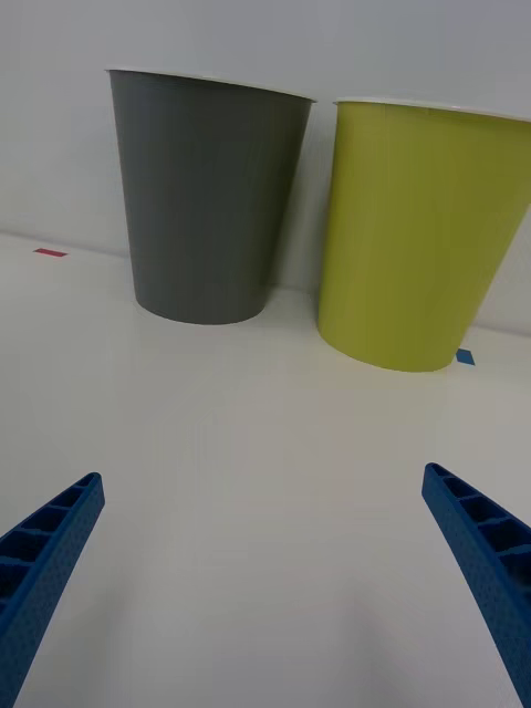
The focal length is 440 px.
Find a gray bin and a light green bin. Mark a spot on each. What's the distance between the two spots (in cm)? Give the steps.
Gray bin: at (209, 200), depth ≈ 40.2 cm
Light green bin: at (420, 238), depth ≈ 36.5 cm
Gap across the image ≈ 18.8 cm
Depth gap = 40.2 - 36.5 = 3.7 cm
Total distance = sqrt(gap across the image^2 + depth gap^2) = sqrt(18.8^2 + 3.7^2) = 19.2 cm
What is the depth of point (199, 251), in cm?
42.9
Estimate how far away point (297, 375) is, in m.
0.400
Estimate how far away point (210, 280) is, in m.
0.446
